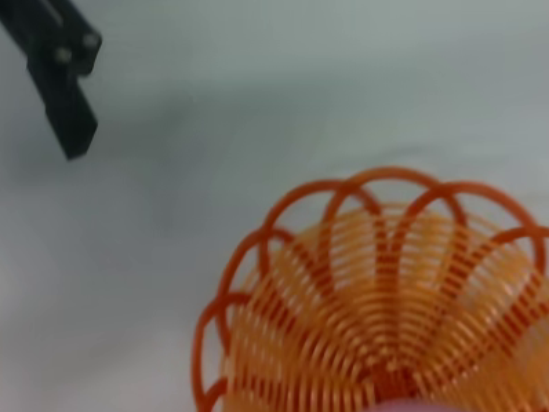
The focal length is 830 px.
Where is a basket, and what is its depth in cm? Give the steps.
Position in the image: (392, 302)
Endpoints: (431, 177), (431, 400)
Size in pixels = 400 − 177 = 223 px
True size ≈ 6.9 cm
Distance from the camera = focal length × true size ÷ size in pixels = 830 × 6.9 ÷ 223 = 25.7 cm
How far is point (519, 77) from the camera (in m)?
0.345
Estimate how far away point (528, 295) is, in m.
0.254
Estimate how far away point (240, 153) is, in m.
0.331
